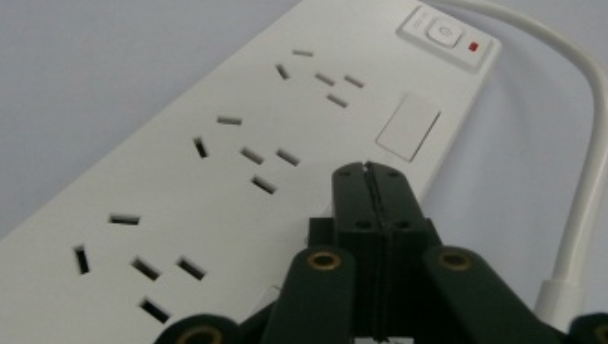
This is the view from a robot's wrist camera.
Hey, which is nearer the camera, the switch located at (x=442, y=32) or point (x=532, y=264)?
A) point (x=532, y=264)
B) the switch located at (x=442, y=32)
A
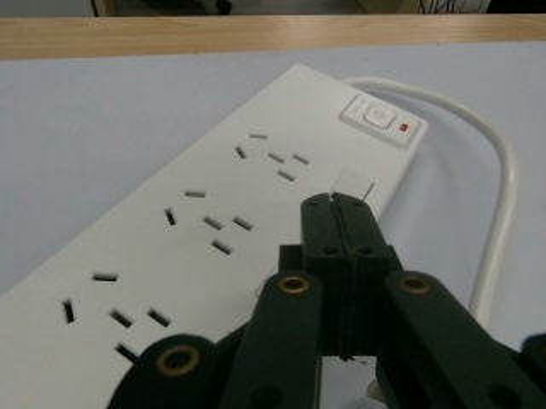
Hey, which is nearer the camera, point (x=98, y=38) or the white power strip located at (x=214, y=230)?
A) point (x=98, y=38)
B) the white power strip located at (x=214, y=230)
B
